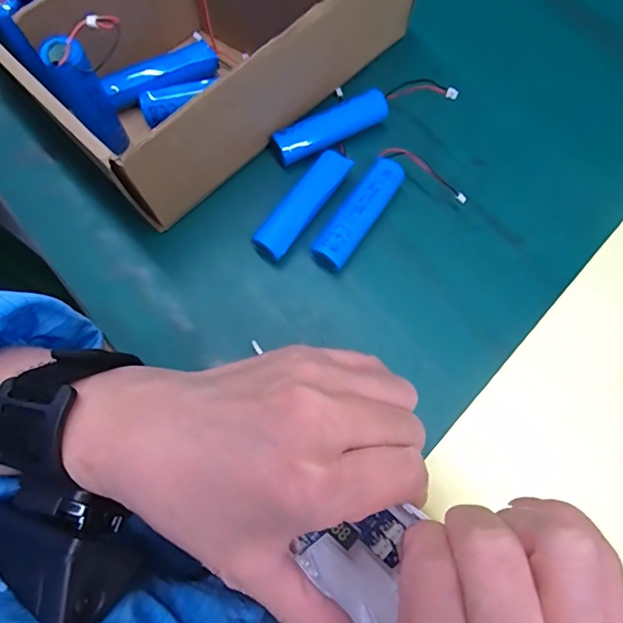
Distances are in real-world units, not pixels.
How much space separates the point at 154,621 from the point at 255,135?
230 millimetres

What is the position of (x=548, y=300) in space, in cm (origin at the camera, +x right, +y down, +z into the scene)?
(12.7, -0.6, 25.6)

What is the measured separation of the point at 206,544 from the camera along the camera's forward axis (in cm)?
16.1

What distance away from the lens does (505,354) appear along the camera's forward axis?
249mm

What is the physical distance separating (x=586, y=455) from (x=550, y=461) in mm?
18

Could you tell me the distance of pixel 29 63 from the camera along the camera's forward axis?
236 mm

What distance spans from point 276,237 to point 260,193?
0.123ft

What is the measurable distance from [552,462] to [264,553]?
0.158 m

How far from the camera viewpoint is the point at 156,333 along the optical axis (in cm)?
25.0

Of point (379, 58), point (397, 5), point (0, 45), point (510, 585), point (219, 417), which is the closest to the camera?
point (510, 585)

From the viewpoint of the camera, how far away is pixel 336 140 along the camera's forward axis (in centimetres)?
27.3

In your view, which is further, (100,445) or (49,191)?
(49,191)

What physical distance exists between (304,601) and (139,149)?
0.618 ft

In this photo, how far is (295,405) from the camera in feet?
0.518

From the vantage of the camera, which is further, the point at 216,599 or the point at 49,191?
the point at 49,191

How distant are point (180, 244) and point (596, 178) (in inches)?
9.64

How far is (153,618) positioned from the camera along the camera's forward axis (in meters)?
0.188

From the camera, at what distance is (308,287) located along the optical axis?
0.261m

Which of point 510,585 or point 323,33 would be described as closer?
point 510,585

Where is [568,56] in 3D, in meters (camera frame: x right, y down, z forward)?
(0.163, -0.162, 0.304)

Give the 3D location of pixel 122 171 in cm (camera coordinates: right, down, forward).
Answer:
(-8.0, -5.9, 20.2)

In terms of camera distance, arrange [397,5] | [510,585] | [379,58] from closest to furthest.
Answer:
[510,585] < [397,5] < [379,58]

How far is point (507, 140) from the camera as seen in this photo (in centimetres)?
28.9
